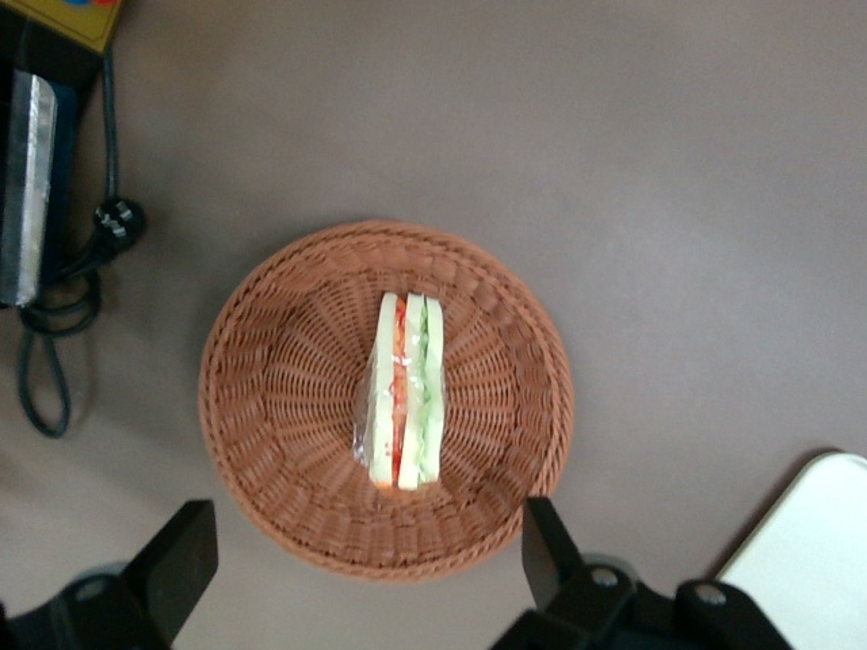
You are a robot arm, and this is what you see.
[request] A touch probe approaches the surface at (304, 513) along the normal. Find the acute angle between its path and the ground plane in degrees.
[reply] 36°.
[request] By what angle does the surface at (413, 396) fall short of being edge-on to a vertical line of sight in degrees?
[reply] 45°.
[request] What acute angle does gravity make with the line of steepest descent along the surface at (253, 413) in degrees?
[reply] 29°.
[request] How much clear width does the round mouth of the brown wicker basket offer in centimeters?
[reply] 27.4 centimeters.
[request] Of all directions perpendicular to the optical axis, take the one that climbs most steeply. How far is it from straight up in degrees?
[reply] 80°.
